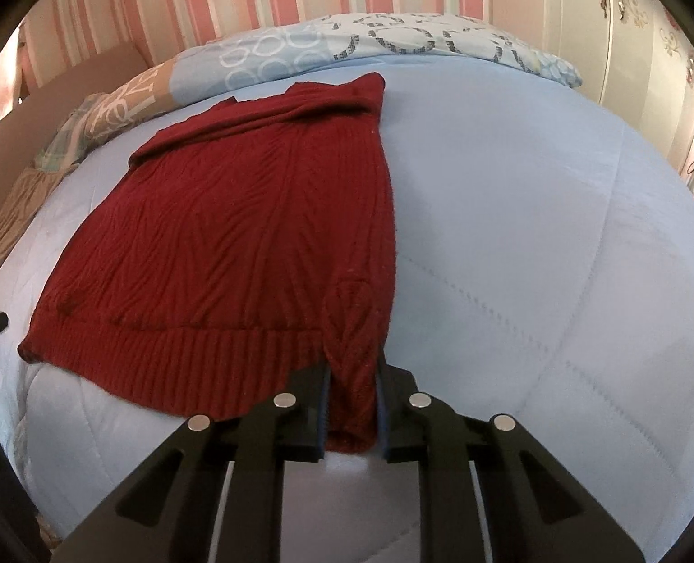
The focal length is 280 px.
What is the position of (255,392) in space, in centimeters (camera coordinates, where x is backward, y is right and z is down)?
(-11.2, -4.1, 4.9)

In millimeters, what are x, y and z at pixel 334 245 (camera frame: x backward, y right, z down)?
(-159, -7, -21)

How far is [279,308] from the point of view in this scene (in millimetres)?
137

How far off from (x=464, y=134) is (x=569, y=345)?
0.253m

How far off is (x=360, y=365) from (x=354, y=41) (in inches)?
29.46

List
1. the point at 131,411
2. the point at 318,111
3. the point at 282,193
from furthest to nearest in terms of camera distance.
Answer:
the point at 318,111 > the point at 282,193 > the point at 131,411

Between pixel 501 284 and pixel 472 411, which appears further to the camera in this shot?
pixel 501 284

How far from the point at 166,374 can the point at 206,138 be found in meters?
0.339

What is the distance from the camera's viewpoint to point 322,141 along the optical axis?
0.253 metres

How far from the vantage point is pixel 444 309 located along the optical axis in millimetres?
141

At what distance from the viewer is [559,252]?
6.09 inches

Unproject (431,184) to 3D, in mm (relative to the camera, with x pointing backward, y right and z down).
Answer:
(-209, 68, -78)

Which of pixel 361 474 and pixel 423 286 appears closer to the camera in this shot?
pixel 361 474

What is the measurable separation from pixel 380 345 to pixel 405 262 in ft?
0.230

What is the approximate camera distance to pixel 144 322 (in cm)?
14.1

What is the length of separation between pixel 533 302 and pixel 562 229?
0.281 feet

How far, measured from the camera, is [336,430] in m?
0.099

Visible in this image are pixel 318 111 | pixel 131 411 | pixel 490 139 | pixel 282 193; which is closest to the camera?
pixel 131 411

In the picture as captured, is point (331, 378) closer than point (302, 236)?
Yes

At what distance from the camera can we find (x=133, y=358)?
0.418 ft

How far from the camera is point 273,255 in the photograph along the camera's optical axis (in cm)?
15.8

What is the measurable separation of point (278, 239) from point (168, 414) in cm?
12.3

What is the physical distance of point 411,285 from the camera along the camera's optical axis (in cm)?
15.3
